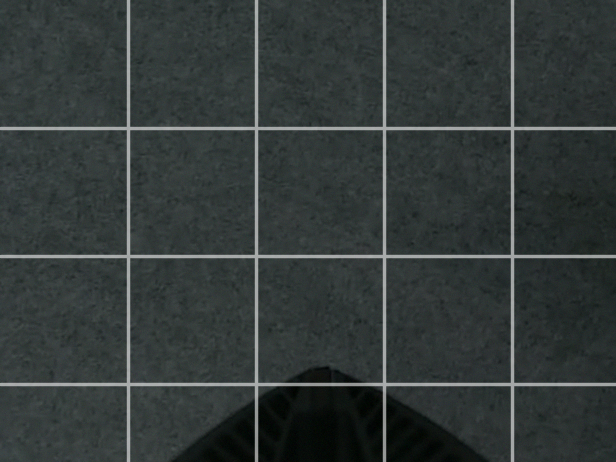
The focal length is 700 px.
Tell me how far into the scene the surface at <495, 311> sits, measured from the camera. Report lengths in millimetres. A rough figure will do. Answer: 250 mm
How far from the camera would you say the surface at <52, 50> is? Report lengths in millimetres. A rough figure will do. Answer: 276 mm
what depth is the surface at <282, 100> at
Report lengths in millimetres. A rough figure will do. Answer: 265 mm
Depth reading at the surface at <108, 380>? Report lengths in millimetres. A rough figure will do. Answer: 269 mm
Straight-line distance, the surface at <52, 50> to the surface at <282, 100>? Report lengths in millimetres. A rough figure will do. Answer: 88 mm
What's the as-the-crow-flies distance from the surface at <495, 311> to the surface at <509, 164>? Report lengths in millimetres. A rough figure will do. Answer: 54 mm
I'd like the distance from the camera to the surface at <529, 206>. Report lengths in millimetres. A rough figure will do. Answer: 251 mm
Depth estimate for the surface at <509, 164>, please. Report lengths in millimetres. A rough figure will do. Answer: 253 mm
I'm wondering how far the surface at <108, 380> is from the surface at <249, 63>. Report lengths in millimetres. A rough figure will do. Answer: 130 mm
